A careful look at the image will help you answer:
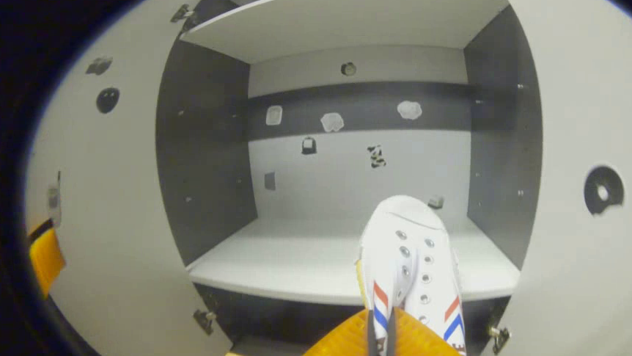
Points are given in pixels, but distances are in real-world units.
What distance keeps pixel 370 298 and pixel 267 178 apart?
462 mm

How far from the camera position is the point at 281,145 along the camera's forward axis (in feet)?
1.758

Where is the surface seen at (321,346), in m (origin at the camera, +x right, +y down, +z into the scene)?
(-0.004, 0.089, 0.086)

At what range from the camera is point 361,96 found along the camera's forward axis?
467mm

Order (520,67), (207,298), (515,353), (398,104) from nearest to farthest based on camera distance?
(515,353), (520,67), (207,298), (398,104)

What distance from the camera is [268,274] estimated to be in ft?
1.009

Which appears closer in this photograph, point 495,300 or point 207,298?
point 495,300

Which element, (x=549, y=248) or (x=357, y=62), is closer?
(x=549, y=248)

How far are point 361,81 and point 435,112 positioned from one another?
0.175 m

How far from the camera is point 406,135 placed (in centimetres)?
45.0

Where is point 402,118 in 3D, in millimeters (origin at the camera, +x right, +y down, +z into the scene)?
(170, -143, 447)

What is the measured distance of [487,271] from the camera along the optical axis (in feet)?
0.728

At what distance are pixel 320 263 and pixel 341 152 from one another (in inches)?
10.68

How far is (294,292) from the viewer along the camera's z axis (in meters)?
0.262

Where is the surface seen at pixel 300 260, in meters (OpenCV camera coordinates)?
(-0.029, 0.140, 0.337)

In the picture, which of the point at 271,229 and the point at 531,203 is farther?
the point at 271,229

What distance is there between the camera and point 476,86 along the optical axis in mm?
343

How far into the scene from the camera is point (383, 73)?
446 millimetres

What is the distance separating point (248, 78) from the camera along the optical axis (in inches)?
21.26

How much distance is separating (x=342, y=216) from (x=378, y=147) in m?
0.190

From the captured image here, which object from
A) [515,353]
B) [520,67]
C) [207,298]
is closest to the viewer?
[515,353]

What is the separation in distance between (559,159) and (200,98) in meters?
0.524

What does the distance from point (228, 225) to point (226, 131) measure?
222 mm
